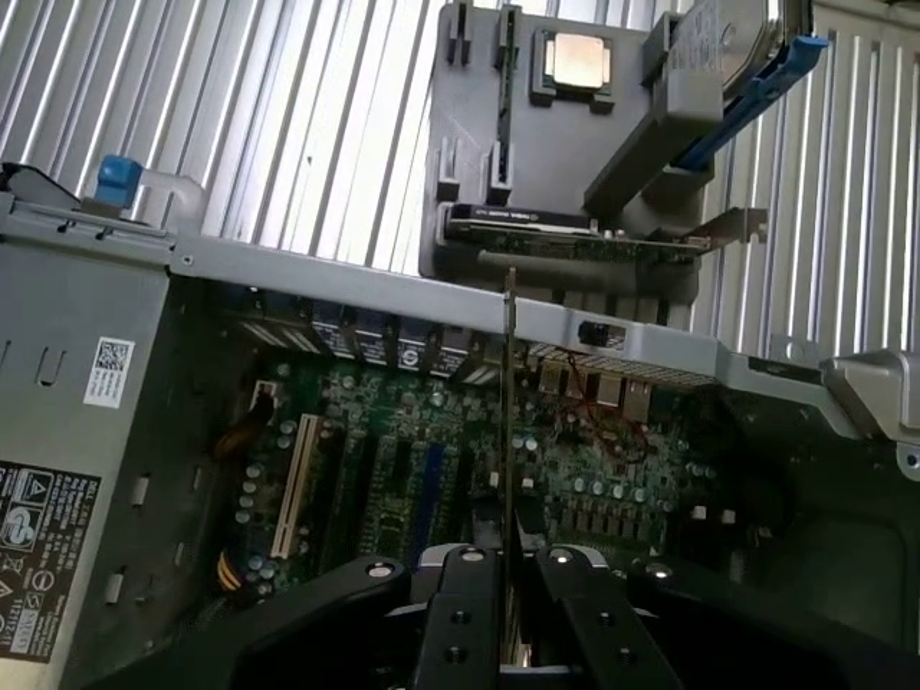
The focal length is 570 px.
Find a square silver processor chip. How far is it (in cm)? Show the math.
Pixel: (577, 58)
Edges: (547, 59), (608, 63)
Size in pixels = sqrt((608 - 547)^2 + (63 - 59)^2) = 61 px
Real size ≈ 4.7 cm
Depth = focal length * real size / size in pixels = 570 * 4.7 / 61 = 43.9 cm
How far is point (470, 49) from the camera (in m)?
0.424
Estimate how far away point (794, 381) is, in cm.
25.4
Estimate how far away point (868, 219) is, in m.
0.451
